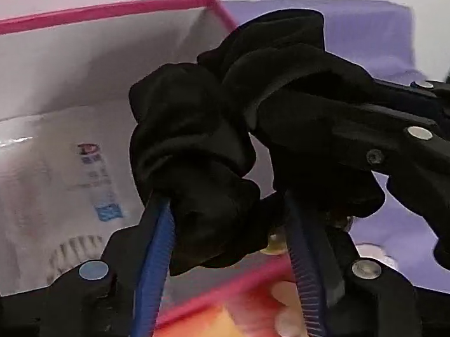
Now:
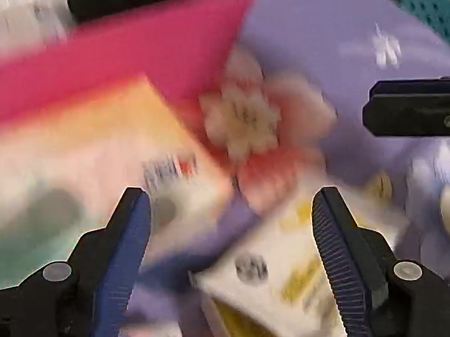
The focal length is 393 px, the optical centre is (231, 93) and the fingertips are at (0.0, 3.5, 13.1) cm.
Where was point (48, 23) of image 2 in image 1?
[98, 170]
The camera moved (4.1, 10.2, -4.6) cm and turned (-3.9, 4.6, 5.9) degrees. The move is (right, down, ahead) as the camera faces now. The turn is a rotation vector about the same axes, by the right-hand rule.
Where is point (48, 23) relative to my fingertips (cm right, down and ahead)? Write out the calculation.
Match in image 1: (98, 170)
Lens distortion: too large to triangulate
Depth ≈ 28.1 cm
Right of the camera ≈ -14.3 cm
Down from the camera ≈ -5.5 cm
Offset = (right, down, depth) - fingertips = (-14.3, -5.5, 28.1) - (0.0, 3.5, 13.1) = (-14.3, -9.0, 15.0) cm
Between the fingers? no
